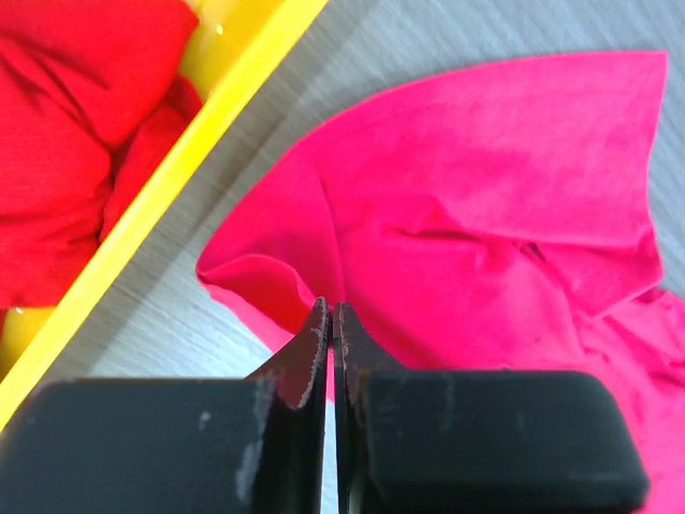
The distance from the camera to pixel 115,41 is 19 cm.
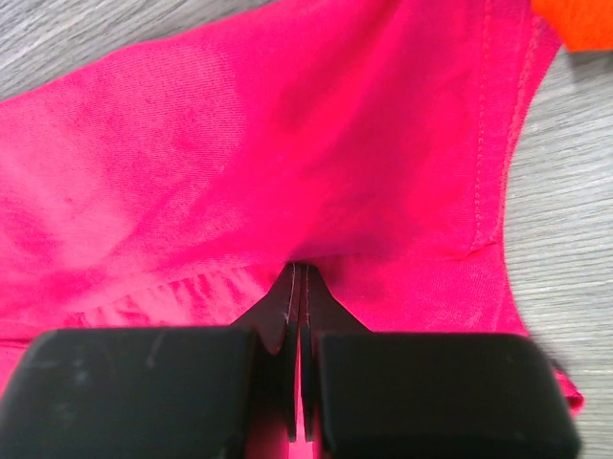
The distance from the camera to pixel 53,169 is 15 cm.
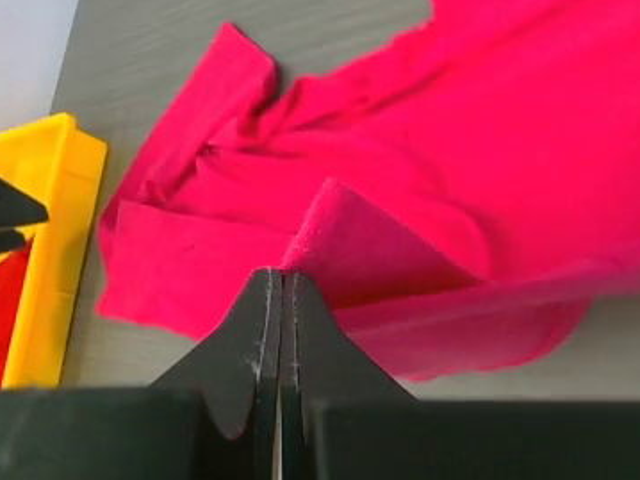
The distance from the camera to pixel 148,193 is 65 cm.
